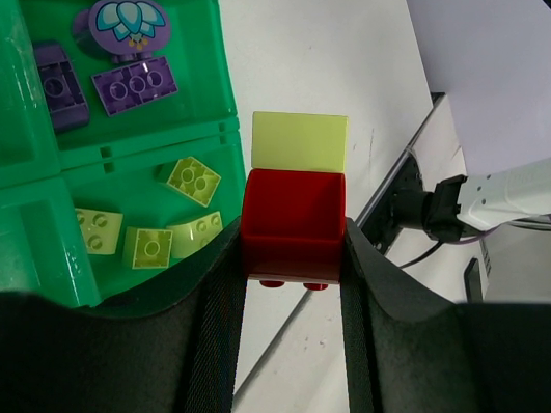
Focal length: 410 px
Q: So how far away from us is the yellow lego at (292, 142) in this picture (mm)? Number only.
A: 131
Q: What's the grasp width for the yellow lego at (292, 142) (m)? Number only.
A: 0.02
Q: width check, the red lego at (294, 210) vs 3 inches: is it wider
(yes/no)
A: no
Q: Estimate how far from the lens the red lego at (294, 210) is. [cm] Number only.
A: 13
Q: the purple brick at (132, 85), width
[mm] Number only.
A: 31
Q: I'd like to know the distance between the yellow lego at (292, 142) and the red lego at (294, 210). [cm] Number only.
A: 2
